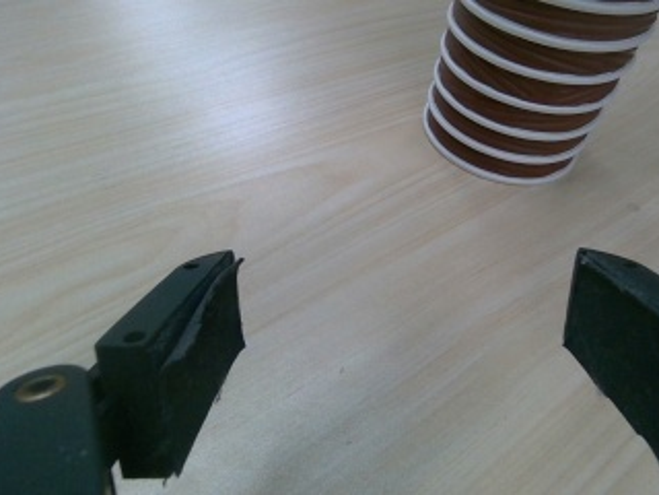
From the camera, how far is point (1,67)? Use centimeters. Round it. 26
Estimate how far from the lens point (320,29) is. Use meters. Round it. 0.32
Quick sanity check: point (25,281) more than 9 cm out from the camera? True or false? true
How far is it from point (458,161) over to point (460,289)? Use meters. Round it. 0.08
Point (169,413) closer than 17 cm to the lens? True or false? true
